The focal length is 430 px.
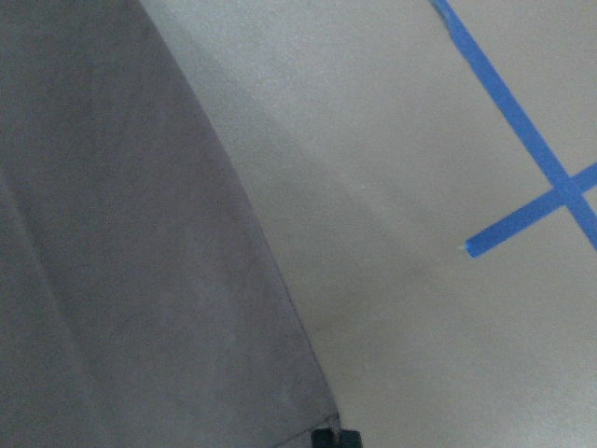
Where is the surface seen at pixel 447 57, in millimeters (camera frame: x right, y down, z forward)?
(79, -89, 232)

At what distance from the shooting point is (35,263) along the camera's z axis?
0.21 m

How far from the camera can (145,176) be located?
0.712 ft

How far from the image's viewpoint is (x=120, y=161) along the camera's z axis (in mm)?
219

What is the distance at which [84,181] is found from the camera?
21.9cm

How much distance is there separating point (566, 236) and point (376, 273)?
96 millimetres

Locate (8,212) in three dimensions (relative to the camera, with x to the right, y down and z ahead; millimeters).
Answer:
(-149, -5, 220)

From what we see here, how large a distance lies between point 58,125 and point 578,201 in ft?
0.88

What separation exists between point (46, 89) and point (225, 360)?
0.558ft

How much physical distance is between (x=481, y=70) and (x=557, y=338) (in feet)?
0.47

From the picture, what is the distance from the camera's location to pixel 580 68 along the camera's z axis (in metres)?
0.22

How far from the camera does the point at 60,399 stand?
206 millimetres

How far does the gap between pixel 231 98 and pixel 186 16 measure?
0.188 ft

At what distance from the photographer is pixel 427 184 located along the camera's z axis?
0.22m

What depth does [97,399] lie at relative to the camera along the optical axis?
0.672ft

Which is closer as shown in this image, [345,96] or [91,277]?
[91,277]

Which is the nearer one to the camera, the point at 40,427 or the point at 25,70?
the point at 40,427

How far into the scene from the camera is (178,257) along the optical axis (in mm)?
210

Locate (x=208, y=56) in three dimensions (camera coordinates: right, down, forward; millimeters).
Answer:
(-51, -94, 243)

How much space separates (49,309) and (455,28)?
255 millimetres

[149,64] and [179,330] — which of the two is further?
[149,64]
